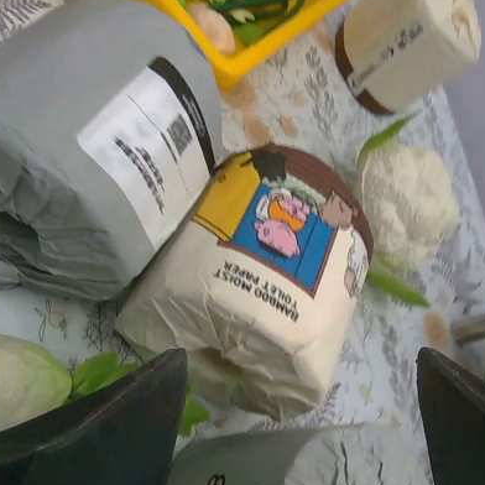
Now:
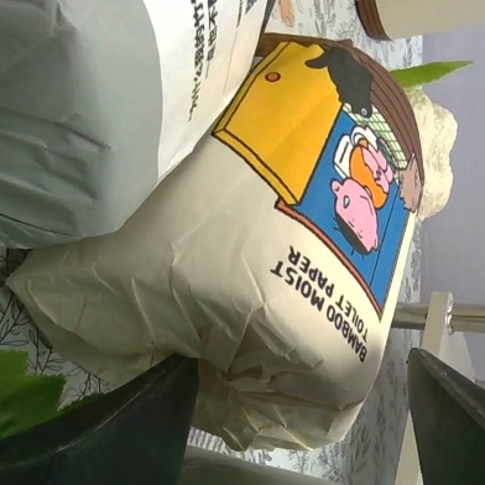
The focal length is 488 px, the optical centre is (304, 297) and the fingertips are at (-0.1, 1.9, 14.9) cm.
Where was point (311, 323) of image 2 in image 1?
[242, 298]
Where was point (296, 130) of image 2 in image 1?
[231, 202]
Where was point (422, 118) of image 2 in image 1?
[398, 162]
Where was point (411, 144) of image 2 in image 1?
[329, 187]
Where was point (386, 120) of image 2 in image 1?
[300, 179]
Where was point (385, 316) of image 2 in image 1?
[320, 295]
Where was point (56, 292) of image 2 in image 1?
[132, 323]
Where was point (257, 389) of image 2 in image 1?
[242, 355]
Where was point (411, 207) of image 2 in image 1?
[338, 226]
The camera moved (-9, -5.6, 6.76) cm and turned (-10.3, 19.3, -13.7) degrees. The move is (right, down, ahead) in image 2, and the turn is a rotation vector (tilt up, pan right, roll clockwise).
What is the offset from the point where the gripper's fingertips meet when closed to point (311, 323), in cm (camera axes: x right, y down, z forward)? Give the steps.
Match in image 1: (242, 298)
Lens distortion: small
Without the rotation = (242, 298) rotated by (10.3, -19.3, 13.7) degrees = (72, 166)
Shift in x = 72 − 311 = -239 px
Pixels from centre = 72 − 304 = -232 px
Depth = (focal length × move right − pixels from centre × move ahead) / shift = (488 × (-9) − (-232) × 6.76) / (-239) = (-4392 − (-1568.32)) / (-239) = -2823.68 / (-239) = 11.8 cm
Right of the camera = (x − centre x) × depth / focal length = (311 − 304) × 11.8 / 488 = 0.2 cm
Down from the camera = (y − centre y) × depth / focal length = (323 − 297) × 11.8 / 488 = 0.6 cm
From the fingertips = (right, down, depth) − fingertips = (0.2, 0.6, 11.8) − (-0.1, 1.9, 14.9) = (0.3, -1.3, -3.1) cm
Between the fingers? no
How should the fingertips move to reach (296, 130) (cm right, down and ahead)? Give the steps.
Match in image 1: (231, 202)
Lens distortion: small
Without the rotation = (231, 202) rotated by (10.3, -19.3, 13.7) degrees = (80, 50)
Shift in x = 80 − 296 = -216 px
Pixels from centre = 80 − 304 = -224 px
Depth = (focal length × move right − pixels from centre × move ahead) / shift = (488 × (-9) − (-224) × 6.76) / (-216) = (-4392 − (-1514.24)) / (-216) = -2877.76 / (-216) = 13.3 cm
Right of the camera = (x − centre x) × depth / focal length = (296 − 304) × 13.3 / 488 = -0.2 cm
Down from the camera = (y − centre y) × depth / focal length = (130 − 297) × 13.3 / 488 = -4.6 cm
From the fingertips = (right, down, depth) − fingertips = (-0.2, -4.6, 13.3) − (-0.1, 1.9, 14.9) = (-0.1, -6.5, -1.6) cm
Between the fingers? no
